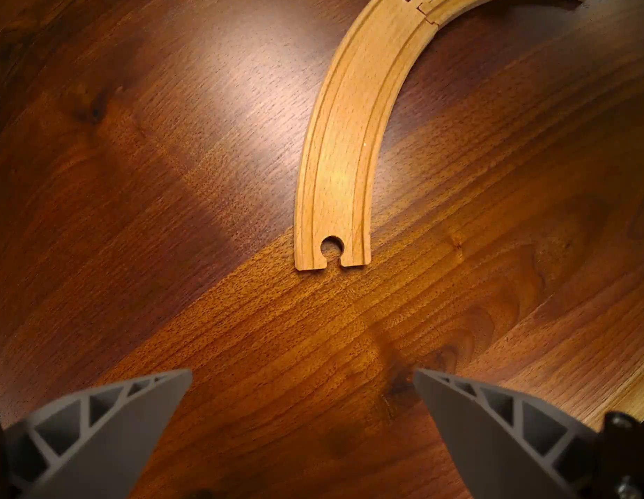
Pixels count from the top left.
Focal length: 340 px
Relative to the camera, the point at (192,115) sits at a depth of 19 cm.
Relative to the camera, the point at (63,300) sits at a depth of 18 cm.
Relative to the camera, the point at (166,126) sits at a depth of 19 cm.
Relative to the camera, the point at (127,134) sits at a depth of 19 cm.
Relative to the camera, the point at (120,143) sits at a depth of 18 cm.
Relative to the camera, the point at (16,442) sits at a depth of 5 cm.
